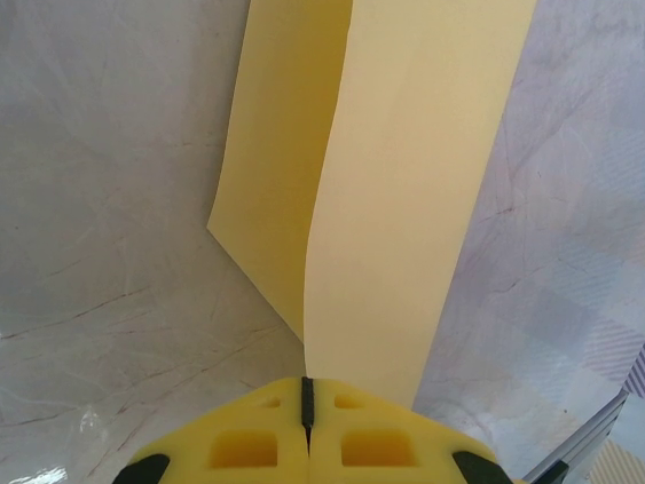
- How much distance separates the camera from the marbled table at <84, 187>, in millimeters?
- 85 millimeters, roughly.
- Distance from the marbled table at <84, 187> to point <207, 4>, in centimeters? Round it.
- Around 4 centimeters, point to point.
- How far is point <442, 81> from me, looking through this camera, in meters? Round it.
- About 0.11 meters.
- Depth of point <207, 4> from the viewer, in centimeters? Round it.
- Approximately 9 centimeters.
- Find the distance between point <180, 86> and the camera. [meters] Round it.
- Maybe 0.09 meters.
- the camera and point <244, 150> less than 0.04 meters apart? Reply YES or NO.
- NO
